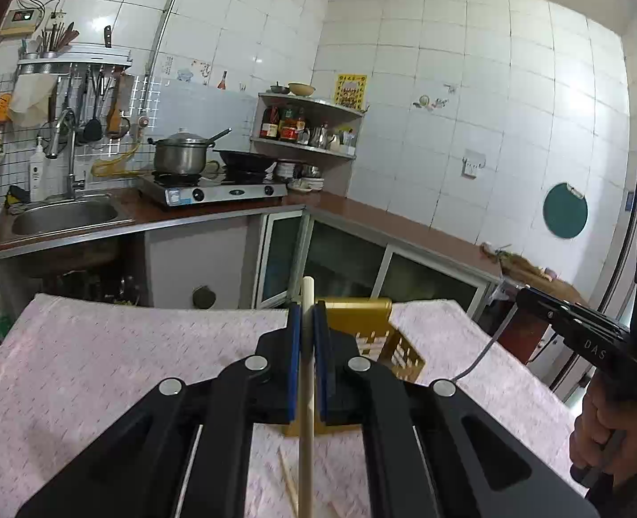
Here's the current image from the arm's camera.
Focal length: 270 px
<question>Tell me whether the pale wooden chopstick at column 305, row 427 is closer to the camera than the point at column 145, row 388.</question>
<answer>Yes.</answer>
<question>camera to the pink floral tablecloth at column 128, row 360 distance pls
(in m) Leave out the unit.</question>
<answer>0.315</answer>
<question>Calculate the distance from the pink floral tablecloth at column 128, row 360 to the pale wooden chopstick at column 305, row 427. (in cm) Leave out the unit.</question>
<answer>36.3</answer>
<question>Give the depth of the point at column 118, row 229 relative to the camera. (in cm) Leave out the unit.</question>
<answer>69.4</answer>
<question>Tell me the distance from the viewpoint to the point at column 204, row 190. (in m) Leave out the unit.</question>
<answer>1.022</answer>
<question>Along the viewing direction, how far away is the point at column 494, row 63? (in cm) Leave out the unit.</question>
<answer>114.5</answer>
